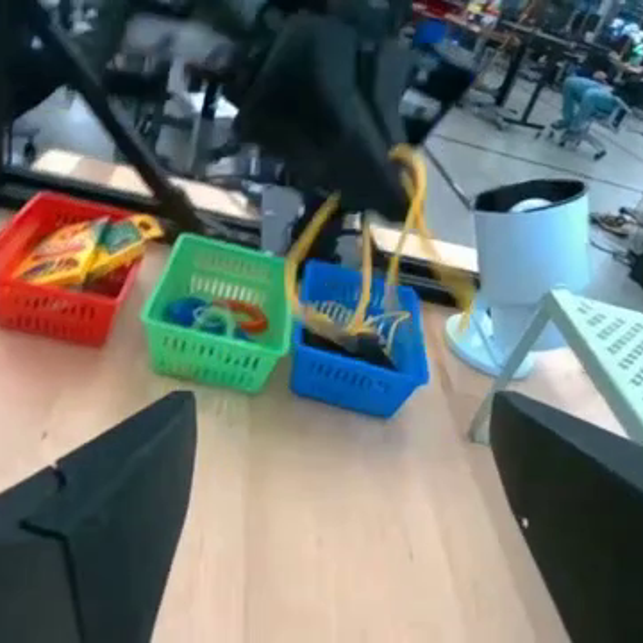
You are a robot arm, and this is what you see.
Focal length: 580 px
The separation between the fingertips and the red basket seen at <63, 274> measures 42 cm.
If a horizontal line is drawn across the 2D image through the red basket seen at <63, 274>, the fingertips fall below it.
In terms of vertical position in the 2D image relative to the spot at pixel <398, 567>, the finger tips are further up.
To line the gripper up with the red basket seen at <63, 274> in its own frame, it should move 20 cm left and 8 cm down.
